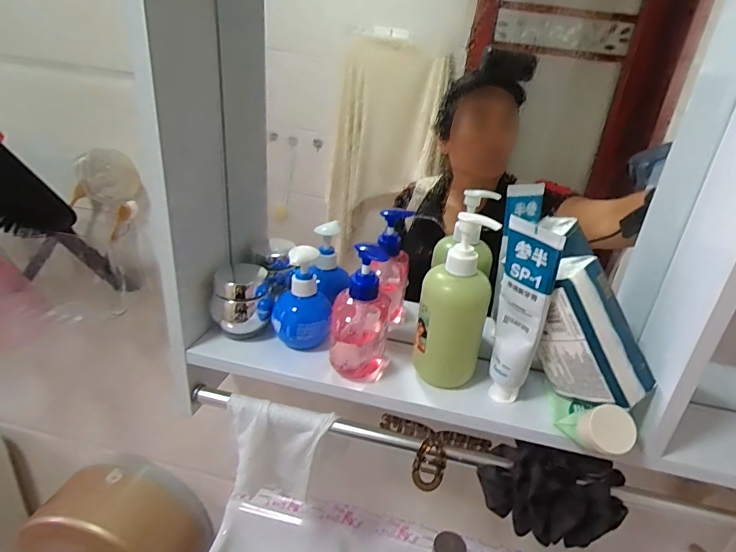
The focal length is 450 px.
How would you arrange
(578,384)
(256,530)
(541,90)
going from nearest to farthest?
(578,384) < (256,530) < (541,90)

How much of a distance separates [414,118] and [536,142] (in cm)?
57.2

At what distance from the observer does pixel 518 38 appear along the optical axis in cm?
166.4

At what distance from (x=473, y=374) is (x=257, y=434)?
0.26 m

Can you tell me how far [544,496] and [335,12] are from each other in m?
1.98

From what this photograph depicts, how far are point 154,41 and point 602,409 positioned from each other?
49.9 cm

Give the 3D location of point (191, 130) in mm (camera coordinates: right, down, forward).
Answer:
(-170, -142, 456)

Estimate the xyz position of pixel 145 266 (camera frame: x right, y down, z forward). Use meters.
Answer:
(-0.287, -0.012, 0.612)

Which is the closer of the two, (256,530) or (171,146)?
(171,146)

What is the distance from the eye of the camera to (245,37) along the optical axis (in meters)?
0.50

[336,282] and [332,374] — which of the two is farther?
[336,282]

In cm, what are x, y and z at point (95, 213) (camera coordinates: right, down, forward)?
(-34.4, -8.0, 60.2)

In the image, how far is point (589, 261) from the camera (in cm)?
39.2

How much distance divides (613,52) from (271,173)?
1.45 meters

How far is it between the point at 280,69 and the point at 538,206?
159.3 cm

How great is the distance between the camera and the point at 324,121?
2.06 meters

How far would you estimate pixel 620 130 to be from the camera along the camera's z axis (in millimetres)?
1715

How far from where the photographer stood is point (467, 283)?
443mm

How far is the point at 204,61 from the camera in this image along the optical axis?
452mm

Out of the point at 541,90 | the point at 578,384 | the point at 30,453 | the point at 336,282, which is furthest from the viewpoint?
the point at 541,90

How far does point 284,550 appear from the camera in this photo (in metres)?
0.72

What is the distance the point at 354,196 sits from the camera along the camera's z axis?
2.14 m

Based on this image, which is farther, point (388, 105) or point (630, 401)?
point (388, 105)
